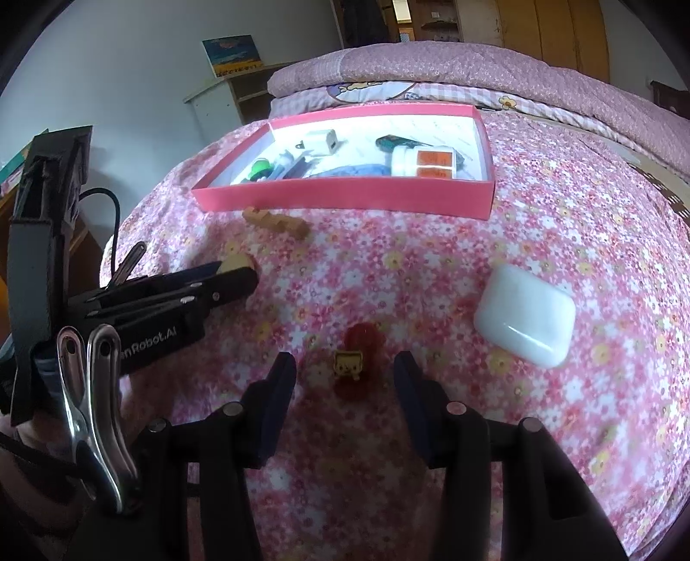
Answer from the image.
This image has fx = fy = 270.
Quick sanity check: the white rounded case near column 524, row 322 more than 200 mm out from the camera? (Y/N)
N.
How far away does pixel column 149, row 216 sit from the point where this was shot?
About 296 mm from the camera.
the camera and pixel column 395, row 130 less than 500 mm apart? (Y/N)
Y.
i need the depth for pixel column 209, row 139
It's 1259 mm away.
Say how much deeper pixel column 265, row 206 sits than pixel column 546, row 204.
Roughly 61 mm farther from the camera.
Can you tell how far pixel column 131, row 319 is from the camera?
Close to 82 mm.
